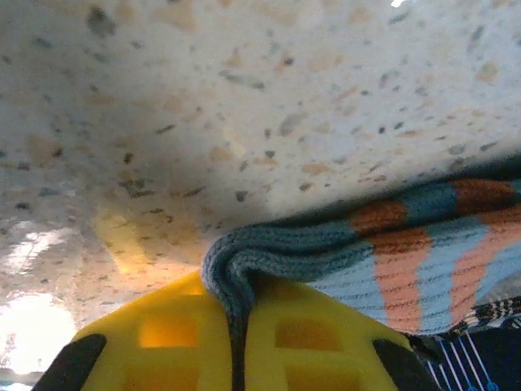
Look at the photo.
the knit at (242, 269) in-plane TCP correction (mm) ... 1 right, 18 up
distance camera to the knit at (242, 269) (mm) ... 75
